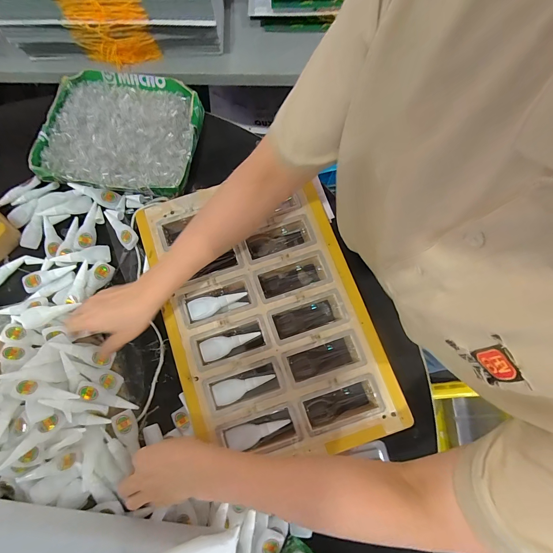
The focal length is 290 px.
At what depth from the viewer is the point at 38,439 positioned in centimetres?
33.4

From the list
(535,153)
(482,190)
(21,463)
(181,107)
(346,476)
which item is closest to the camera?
(535,153)

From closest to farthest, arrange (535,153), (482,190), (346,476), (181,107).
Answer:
(535,153) < (482,190) < (346,476) < (181,107)

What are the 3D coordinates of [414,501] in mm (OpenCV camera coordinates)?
(113, 186, 237)

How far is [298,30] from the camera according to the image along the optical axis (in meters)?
0.563

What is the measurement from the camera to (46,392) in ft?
1.133

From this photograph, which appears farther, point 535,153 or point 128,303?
point 128,303

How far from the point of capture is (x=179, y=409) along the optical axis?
1.256 feet

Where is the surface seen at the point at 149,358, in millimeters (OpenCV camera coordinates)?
(-190, 124, 411)

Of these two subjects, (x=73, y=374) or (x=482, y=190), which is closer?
(x=482, y=190)

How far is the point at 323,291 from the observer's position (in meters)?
0.422

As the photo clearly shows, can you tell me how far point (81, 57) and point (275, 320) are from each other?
59.6 centimetres

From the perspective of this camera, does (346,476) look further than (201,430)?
No

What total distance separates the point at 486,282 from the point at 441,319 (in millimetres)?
51

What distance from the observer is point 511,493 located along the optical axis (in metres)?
0.199

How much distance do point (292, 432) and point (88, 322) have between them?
289 mm

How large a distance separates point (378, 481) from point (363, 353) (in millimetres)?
166

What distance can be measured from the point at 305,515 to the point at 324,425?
130 millimetres

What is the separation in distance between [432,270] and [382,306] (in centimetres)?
21.8

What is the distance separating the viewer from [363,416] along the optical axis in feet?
1.239

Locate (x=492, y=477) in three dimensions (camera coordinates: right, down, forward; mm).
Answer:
(149, 141, 208)

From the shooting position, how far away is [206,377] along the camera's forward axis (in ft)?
1.230

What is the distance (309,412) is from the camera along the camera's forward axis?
37.5 centimetres
